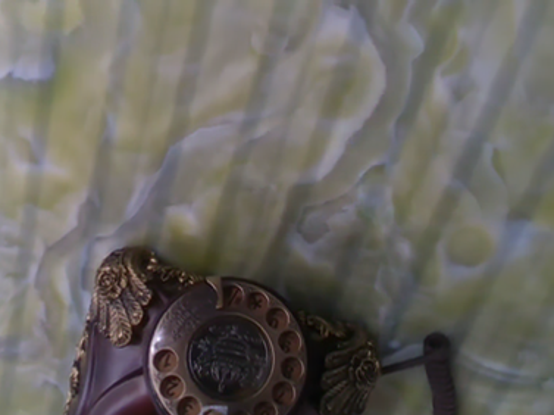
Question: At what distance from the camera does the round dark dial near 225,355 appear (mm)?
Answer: 344 millimetres

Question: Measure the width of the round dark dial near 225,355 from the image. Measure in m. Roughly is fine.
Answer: 0.04 metres

